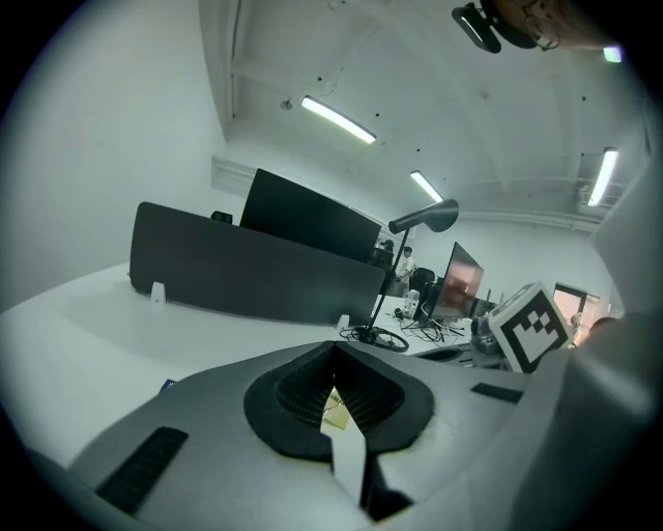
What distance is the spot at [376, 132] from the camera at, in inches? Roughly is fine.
93 inches.
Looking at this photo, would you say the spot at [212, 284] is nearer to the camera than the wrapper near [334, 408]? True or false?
False.
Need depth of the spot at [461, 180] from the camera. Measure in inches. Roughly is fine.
Close to 106 inches.
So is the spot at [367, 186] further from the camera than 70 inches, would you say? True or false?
True.
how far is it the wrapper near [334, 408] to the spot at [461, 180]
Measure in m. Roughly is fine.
About 4.39 metres.
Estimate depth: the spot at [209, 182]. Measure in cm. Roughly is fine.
It's 228 centimetres away.
